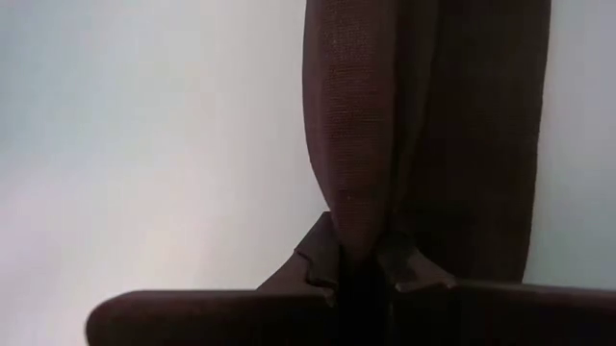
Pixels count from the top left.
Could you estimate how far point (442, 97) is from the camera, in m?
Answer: Approx. 0.115 m
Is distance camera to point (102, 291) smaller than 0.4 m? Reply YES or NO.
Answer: YES
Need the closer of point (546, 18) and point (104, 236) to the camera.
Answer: Point (546, 18)
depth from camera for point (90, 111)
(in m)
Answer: Approx. 0.166 m
